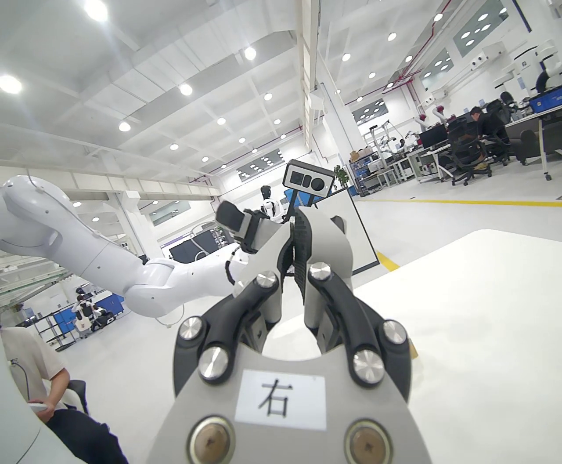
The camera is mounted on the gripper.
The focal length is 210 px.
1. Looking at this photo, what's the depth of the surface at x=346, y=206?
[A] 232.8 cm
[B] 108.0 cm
A
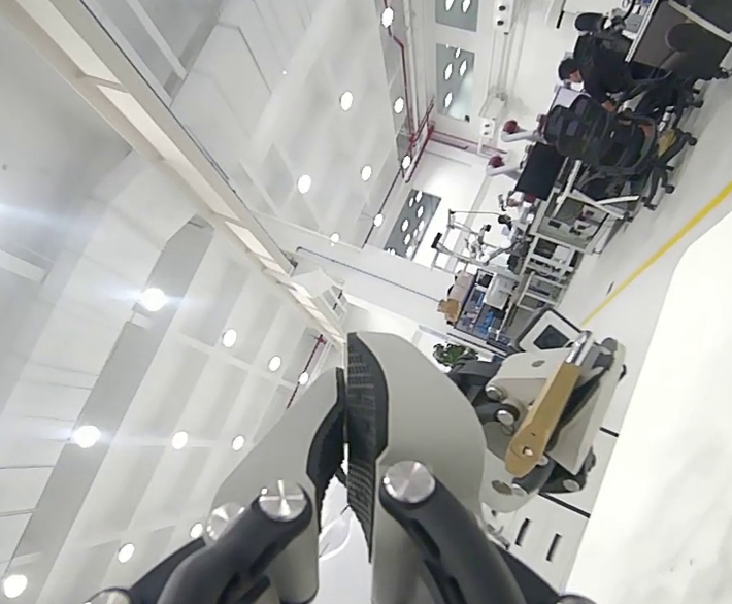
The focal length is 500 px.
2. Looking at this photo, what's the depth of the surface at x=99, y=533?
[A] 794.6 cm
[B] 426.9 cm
B
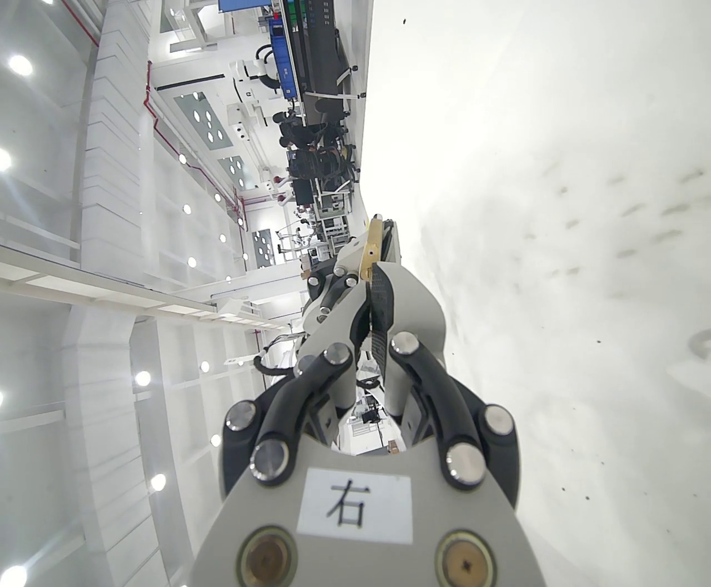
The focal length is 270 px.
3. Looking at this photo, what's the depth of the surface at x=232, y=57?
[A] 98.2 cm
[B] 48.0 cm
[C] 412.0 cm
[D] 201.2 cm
C
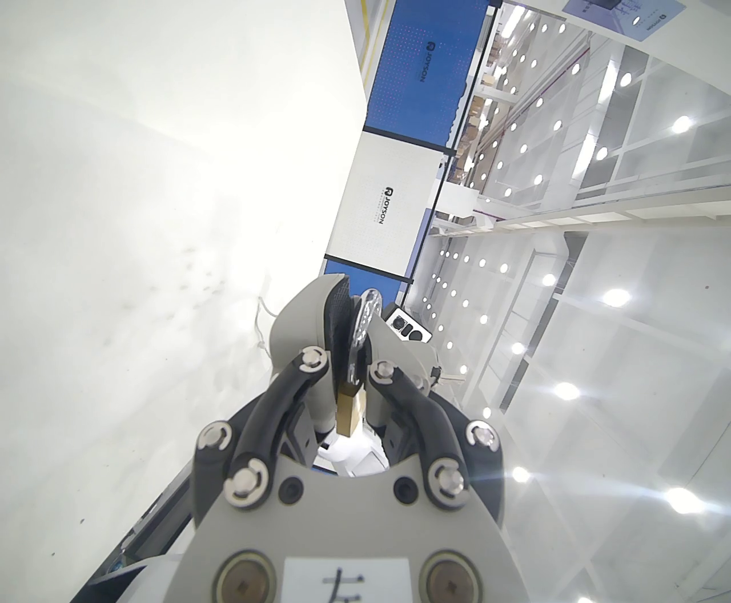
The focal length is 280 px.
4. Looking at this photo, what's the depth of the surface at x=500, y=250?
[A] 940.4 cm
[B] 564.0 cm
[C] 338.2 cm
B
